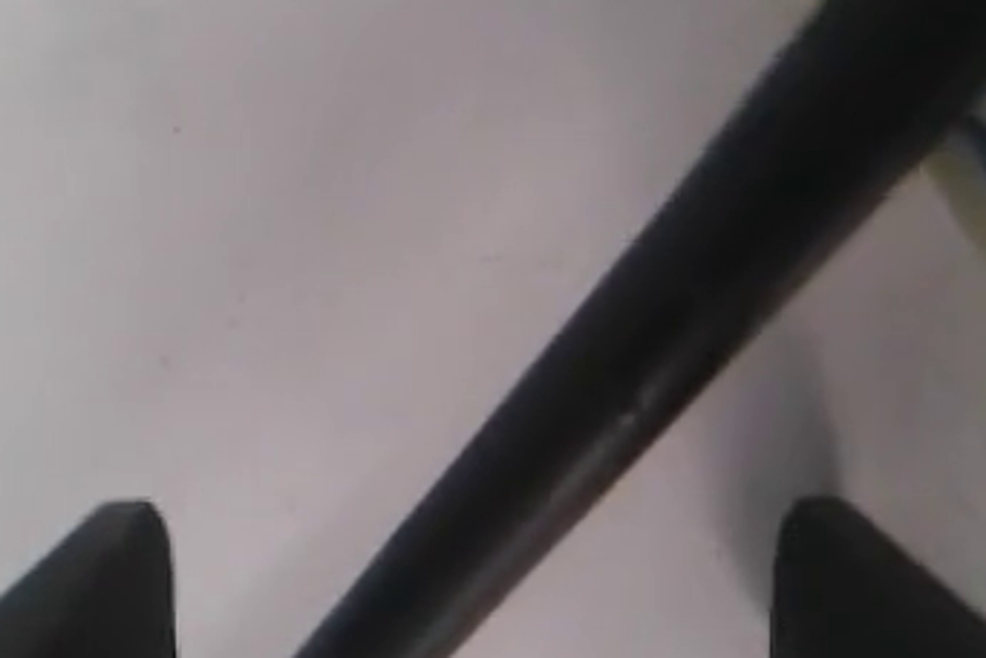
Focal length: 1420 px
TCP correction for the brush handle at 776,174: 1.9 cm right; 4.3 cm up
